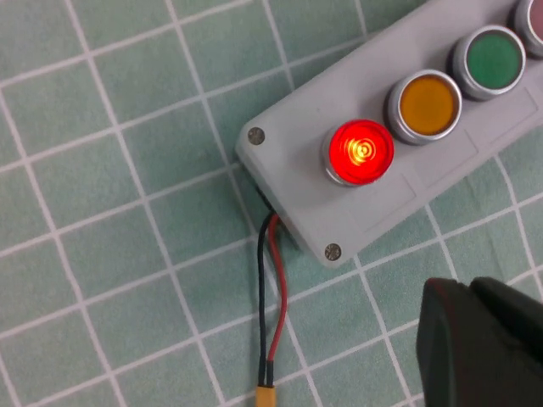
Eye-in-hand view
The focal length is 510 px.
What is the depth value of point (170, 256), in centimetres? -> Approximately 27.0 cm.
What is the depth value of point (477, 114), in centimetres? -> Approximately 21.9 cm.
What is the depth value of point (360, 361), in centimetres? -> Approximately 28.1 cm.
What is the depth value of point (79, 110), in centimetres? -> Approximately 26.6 cm.
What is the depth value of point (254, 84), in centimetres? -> Approximately 27.5 cm.
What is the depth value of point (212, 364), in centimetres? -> Approximately 27.3 cm.
